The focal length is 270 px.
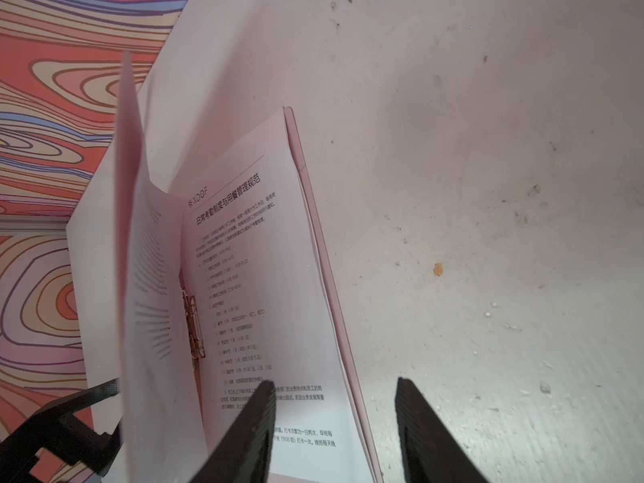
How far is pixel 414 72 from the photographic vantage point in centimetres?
17.2

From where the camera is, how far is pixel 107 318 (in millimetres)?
535

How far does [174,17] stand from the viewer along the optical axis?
0.38 metres

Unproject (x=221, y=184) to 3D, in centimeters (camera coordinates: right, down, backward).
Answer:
(-10.9, -5.9, -30.2)

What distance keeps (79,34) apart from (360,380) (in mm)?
525

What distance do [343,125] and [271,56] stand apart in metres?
0.11

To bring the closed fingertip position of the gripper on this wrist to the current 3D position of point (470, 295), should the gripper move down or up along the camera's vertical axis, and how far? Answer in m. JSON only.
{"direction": "up", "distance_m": 0.020}

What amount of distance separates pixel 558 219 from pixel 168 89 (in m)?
0.44

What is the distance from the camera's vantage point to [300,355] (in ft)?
0.78

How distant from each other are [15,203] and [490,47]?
91.3 cm

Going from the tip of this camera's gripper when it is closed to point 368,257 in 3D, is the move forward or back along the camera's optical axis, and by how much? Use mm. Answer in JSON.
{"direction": "forward", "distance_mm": 102}

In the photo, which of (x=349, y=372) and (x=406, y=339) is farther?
(x=349, y=372)

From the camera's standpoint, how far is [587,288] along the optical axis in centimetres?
12.6

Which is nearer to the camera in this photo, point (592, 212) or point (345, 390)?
point (592, 212)

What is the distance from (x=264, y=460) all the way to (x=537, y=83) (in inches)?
7.73

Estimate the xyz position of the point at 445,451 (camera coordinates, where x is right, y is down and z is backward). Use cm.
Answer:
(2.9, 4.5, -6.1)

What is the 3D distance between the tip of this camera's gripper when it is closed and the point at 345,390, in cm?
13.2

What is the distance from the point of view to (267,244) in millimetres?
260

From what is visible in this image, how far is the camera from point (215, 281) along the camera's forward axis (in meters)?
0.31

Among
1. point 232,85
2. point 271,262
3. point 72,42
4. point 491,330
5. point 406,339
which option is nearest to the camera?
point 491,330

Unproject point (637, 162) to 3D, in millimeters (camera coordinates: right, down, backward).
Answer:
(141, -33, -114)

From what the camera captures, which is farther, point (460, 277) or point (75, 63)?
point (75, 63)

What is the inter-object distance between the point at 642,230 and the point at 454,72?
0.12 meters

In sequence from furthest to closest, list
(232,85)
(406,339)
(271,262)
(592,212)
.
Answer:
1. (232,85)
2. (271,262)
3. (406,339)
4. (592,212)

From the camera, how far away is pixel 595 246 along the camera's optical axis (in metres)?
0.12

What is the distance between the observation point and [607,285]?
0.398ft

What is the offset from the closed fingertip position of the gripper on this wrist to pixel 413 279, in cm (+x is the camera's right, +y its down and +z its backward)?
(5.8, -2.7, -8.3)
